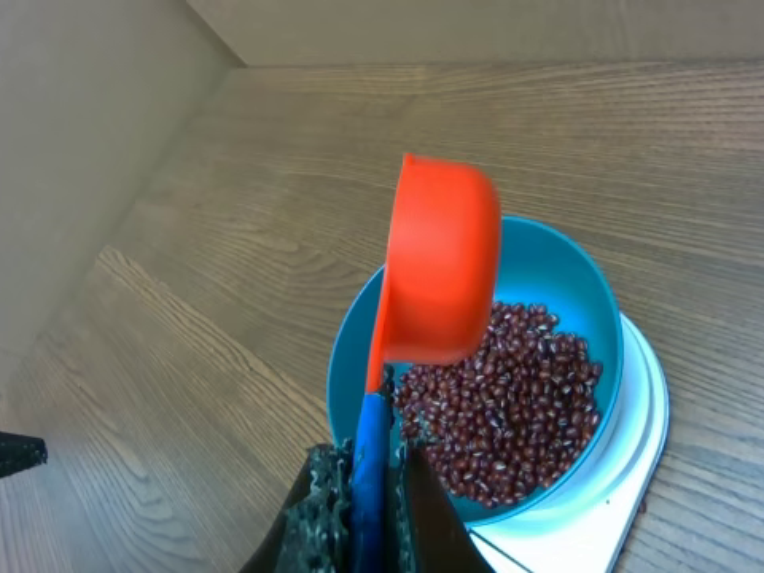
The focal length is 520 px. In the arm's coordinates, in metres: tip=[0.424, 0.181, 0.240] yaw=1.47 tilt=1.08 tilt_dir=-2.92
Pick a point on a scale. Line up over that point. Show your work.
Scale: at (572, 534)
Going straight down, the gripper lands at: (622, 564)
Gap right in the image: about -0.019 m
Gap up in the image: about 0.014 m
Image right, in the arm's axes = (cos(yaw), sin(yaw)) = (cos(1.47), sin(1.47)) = (0.101, 0.995)
Image up, in the arm's axes = (-sin(yaw), cos(yaw)) = (-0.995, 0.101)
Move = gap right * image right + gap up * image up = -0.019 * (0.101, 0.995) + 0.014 * (-0.995, 0.101) = (-0.016, -0.017) m
New position = tip + move = (0.424, 0.181) + (-0.016, -0.017) = (0.408, 0.164) m
Length of the move = sqrt((-0.016)^2 + (-0.017)^2) = 0.023 m
Lined up already (within 0.02 m)? 0.023 >= 0.02, so no
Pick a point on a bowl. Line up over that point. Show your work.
Bowl: at (551, 272)
Going straight down, the gripper lands at: (622, 564)
Gap right in the image: about 0.004 m
Gap up in the image: about 0.148 m
Image right, in the arm's axes = (cos(yaw), sin(yaw)) = (cos(1.47), sin(1.47)) = (0.101, 0.995)
Image up, in the arm's axes = (-sin(yaw), cos(yaw)) = (-0.995, 0.101)
Move = gap right * image right + gap up * image up = 0.004 * (0.101, 0.995) + 0.148 * (-0.995, 0.101) = (-0.147, 0.019) m
New position = tip + move = (0.424, 0.181) + (-0.147, 0.019) = (0.277, 0.200) m
Length of the move = sqrt((-0.147)^2 + 0.019^2) = 0.148 m
Lined up already (within 0.02 m)? 0.148 >= 0.02, so no
